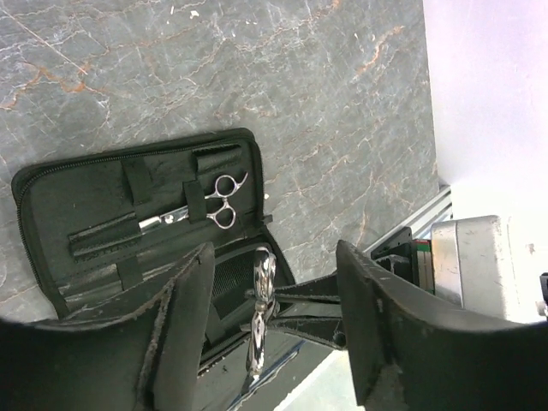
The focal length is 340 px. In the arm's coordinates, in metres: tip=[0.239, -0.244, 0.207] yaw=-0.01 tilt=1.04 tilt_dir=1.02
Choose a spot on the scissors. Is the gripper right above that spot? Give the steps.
Scissors: at (157, 222)
Spot straight below the gripper: (135, 222)
Gap right in the picture ≈ 0.018 m
Gap up in the picture ≈ -0.001 m
Picture right, in the arm's axes = (cos(yaw), sin(yaw)) = (cos(-0.01), sin(-0.01)) = (1.000, -0.010)
Picture up, in the arm's axes = (-sin(yaw), cos(yaw)) = (0.010, 1.000)
Move = gap right · picture right + gap up · picture up = 0.018 · (1.000, -0.010) + (-0.001) · (0.010, 1.000) = (0.018, -0.001) m
New position = tip + move = (0.239, -0.244) + (0.018, -0.001) = (0.257, -0.245) m
Distance to move = √(0.018² + (-0.001)²) = 0.018 m
Lined up (within 0.02 m)? 0.018 < 0.02, so yes
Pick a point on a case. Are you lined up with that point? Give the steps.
Case: at (82, 205)
Spot straight below the gripper: (135, 222)
Gap right in the picture ≈ -0.041 m
Gap up in the picture ≈ 0.016 m
Picture right, in the arm's axes = (cos(yaw), sin(yaw)) = (cos(-0.01), sin(-0.01)) = (1.000, -0.010)
Picture up, in the arm's axes = (-sin(yaw), cos(yaw)) = (0.010, 1.000)
Move = gap right · picture right + gap up · picture up = -0.041 · (1.000, -0.010) + 0.016 · (0.010, 1.000) = (-0.041, 0.016) m
New position = tip + move = (0.239, -0.244) + (-0.041, 0.016) = (0.198, -0.228) m
Distance to move = √((-0.041)² + 0.016²) = 0.044 m
Lined up (within 0.02 m)? 0.044 ≥ 0.02, so no
